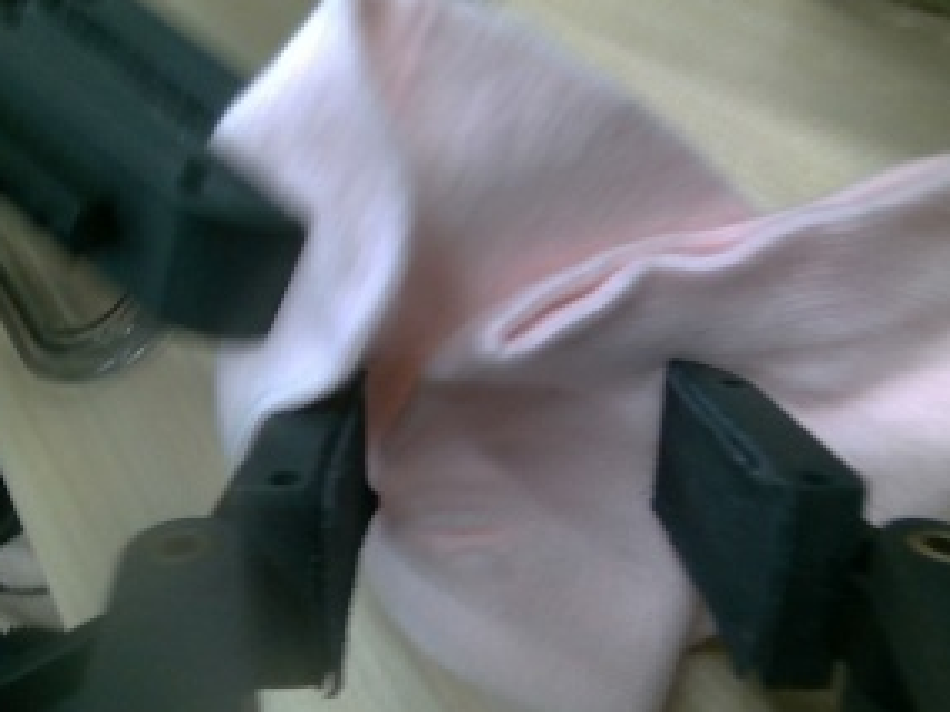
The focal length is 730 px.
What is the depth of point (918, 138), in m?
0.117
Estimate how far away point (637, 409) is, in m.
0.097
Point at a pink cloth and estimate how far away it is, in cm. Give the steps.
Location: (536, 255)
Opposite edges: (507, 700), (683, 146)
Span in the image = √((683 - 507)² + (700 - 146)²) = 581 px
Actual span ≈ 7.5 cm
Distance = focal length · actual span / span in the image = 730 · 7.5 / 581 = 9.4 cm
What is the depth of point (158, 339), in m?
0.173
